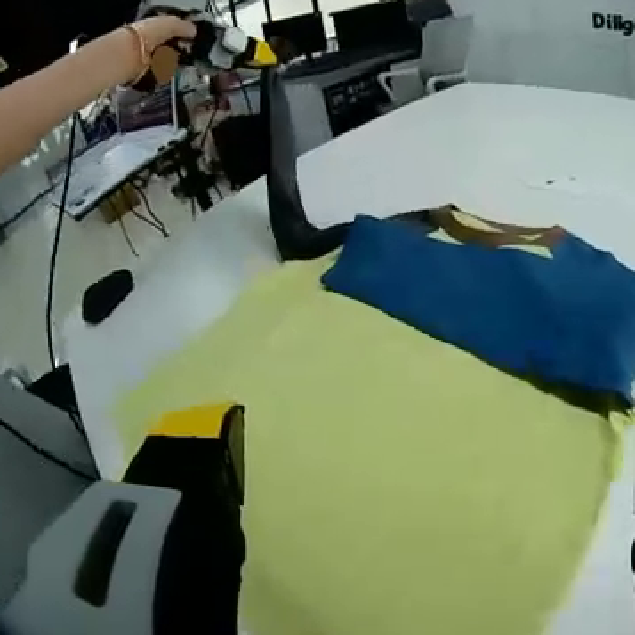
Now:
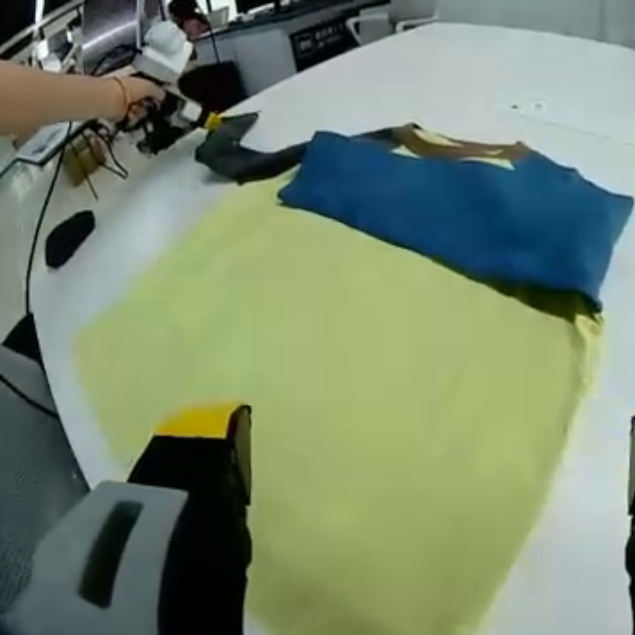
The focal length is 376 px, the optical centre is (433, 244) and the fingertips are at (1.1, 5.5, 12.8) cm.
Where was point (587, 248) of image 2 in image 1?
[622, 340]
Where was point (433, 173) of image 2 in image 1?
[472, 262]
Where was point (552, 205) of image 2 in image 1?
[588, 295]
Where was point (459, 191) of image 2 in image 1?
[498, 281]
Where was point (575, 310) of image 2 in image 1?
[609, 407]
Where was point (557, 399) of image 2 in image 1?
[587, 491]
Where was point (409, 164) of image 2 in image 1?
[449, 251]
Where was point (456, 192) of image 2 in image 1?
[495, 283]
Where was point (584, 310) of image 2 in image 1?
[617, 406]
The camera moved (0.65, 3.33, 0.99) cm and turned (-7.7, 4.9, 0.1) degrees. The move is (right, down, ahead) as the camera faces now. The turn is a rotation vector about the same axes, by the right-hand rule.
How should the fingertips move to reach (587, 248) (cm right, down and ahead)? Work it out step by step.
In image 1: (622, 340)
Lens distortion: too large to triangulate
Depth ≈ 24.2 cm
Right of the camera ≈ 10.5 cm
Down from the camera ≈ 0.2 cm
Offset = (right, down, depth) − fingertips = (10.5, 0.2, 24.2) − (1.1, 5.5, 12.8) = (9.4, -5.3, 11.4) cm
Would closing now pinch that exact spot? no
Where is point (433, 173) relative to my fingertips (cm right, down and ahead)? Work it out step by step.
In image 1: (472, 262)
Lens distortion: small
Without the rotation = (472, 262) rotated by (7.7, -4.9, -0.1) degrees = (440, 211)
Parallax in y = 211 − 173 = 38 px
Pixels from centre = 211 − 244 = -33 px
Depth = (focal length × move down − pixels from centre × move ahead) / parallax = (376 × 3.33 − (-33) × 0.99) / 38 = (1252.08 − (-32.67)) / 38 = 1284.75 / 38 = 33.8 cm
Right of the camera ≈ -0.1 cm
Down from the camera ≈ -6.5 cm
Offset = (right, down, depth) − fingertips = (-0.1, -6.5, 33.8) − (1.1, 5.5, 12.8) = (-1.2, -12.0, 21.0) cm
Would closing now pinch that exact spot? no
